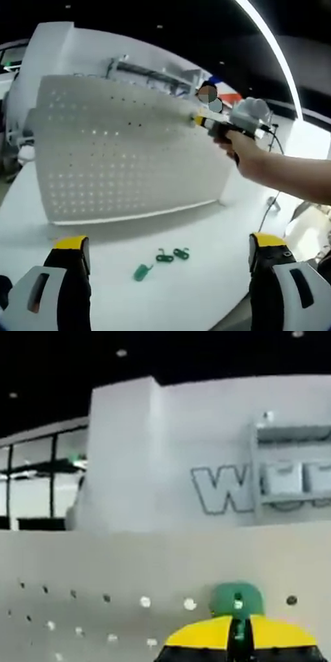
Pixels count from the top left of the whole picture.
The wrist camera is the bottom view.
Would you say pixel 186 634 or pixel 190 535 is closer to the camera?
pixel 186 634

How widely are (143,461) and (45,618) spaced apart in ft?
8.240

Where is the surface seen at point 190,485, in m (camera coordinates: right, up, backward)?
(0.243, 0.115, -2.713)

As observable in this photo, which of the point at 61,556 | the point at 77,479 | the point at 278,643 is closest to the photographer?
the point at 278,643

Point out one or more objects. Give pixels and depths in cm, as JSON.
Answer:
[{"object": "rounded green hook assembly", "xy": [236, 598], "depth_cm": 11.7}]

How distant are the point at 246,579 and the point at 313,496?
6.485ft

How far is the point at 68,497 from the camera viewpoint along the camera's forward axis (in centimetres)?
372.4

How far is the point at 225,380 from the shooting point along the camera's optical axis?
268.4 centimetres

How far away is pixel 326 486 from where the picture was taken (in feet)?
5.830

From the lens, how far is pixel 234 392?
2.641 m

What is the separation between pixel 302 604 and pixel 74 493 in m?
3.817

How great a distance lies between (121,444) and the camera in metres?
2.729

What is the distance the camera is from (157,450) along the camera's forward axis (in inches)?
107.07

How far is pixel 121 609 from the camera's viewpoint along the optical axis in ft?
0.485

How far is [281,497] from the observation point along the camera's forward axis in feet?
6.144

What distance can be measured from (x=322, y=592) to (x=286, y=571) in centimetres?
2.2

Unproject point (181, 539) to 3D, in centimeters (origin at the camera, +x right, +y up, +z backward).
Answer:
(0.8, -2.2, -13.9)

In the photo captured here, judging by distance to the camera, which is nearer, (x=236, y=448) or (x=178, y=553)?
(x=178, y=553)
